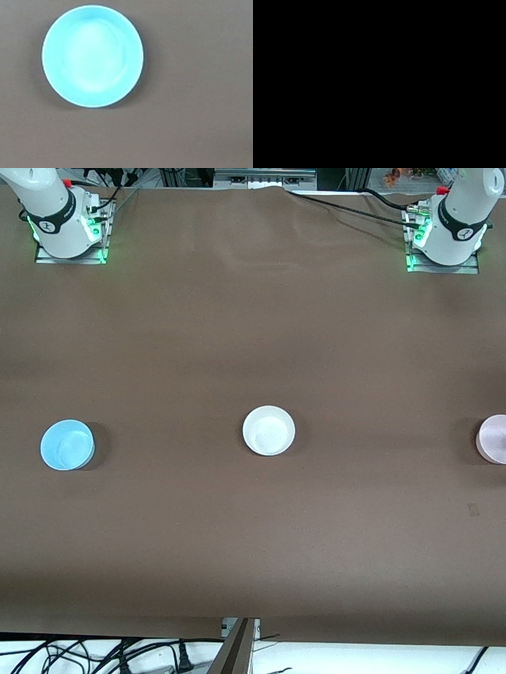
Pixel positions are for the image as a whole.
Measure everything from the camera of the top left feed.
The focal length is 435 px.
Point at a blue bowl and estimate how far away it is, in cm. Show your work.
Position in the image: (93, 56)
Endpoints: (57, 20), (129, 92)
Apparent size = √((129 − 57)² + (92 − 20)²) = 102 px
Actual size ≈ 12.4 cm
Distance = focal length × actual size ÷ apparent size = 435 × 12.4 ÷ 102 = 52.9 cm
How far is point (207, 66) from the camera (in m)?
0.56
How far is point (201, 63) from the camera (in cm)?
55.6
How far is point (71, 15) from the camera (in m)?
0.52
